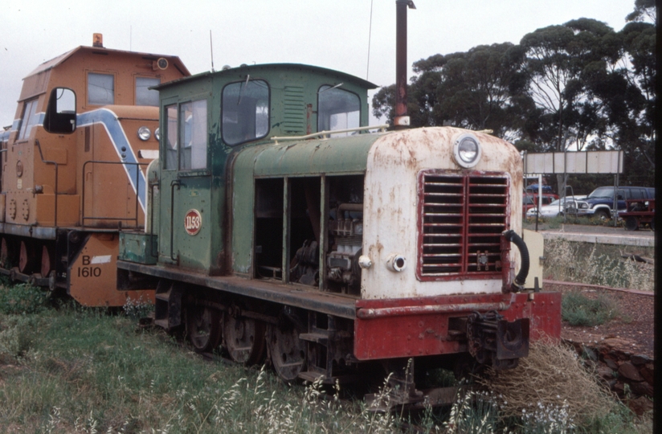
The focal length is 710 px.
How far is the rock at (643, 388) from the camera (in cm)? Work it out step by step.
Opposite edges: (629, 384), (653, 388)
Actual size: about 21.3 cm
Size in pixels = sqrt((653 - 629)^2 + (388 - 384)^2) = 24 px
Distance = focal length * actual size / size in pixels = 710 * 21.3 / 24 = 630.1 cm
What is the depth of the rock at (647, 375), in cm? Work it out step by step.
Opposite edges: (647, 363), (650, 384)
Actual size: about 19.0 cm
Size in pixels = sqrt((650 - 647)^2 + (384 - 363)^2) = 21 px
Distance = focal length * actual size / size in pixels = 710 * 19.0 / 21 = 642.4 cm
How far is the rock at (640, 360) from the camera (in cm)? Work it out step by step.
Opposite edges: (630, 359), (653, 361)
Actual size: about 20.3 cm
Size in pixels = sqrt((653 - 630)^2 + (361 - 359)^2) = 23 px
Distance = focal length * actual size / size in pixels = 710 * 20.3 / 23 = 626.7 cm
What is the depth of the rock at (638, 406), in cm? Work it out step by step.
Opposite edges: (628, 405), (653, 405)
Actual size: about 21.6 cm
Size in pixels = 653 - 628 = 25 px
Distance = focal length * actual size / size in pixels = 710 * 21.6 / 25 = 613.4 cm
